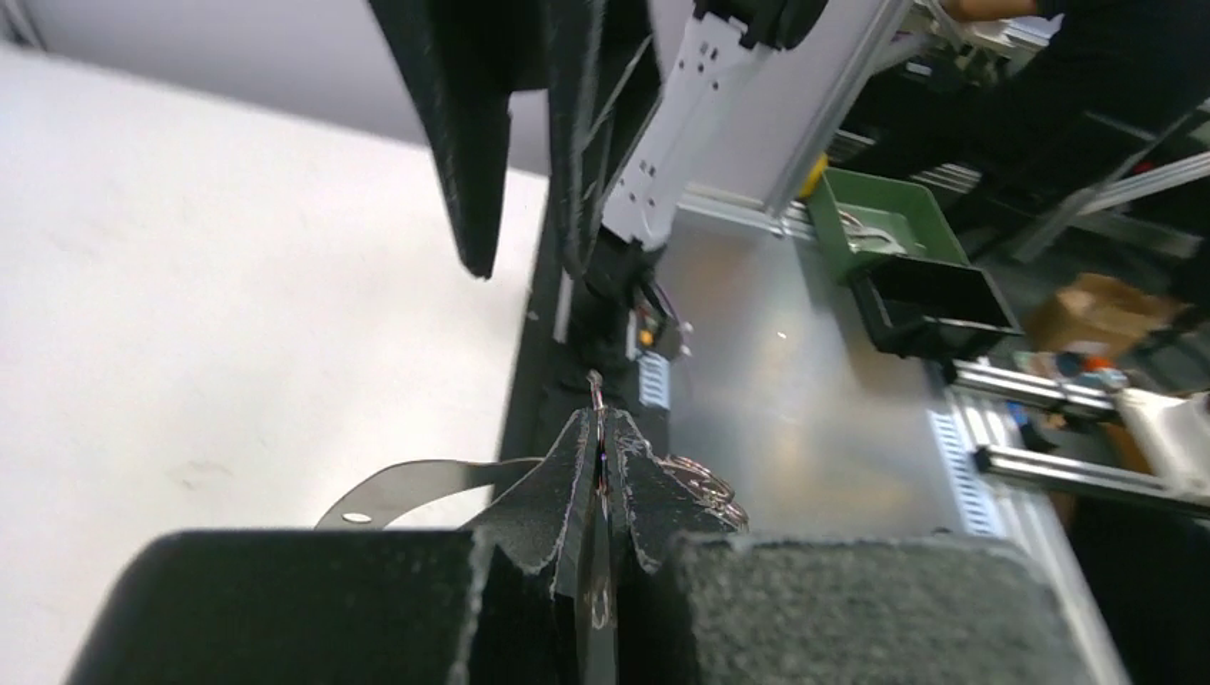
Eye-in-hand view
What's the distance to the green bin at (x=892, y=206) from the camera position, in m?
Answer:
0.995 meters
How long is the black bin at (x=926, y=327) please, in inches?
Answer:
7.7 inches
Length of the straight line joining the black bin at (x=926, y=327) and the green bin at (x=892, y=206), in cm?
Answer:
32.1 centimeters
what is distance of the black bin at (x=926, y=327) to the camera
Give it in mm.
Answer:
756 millimeters
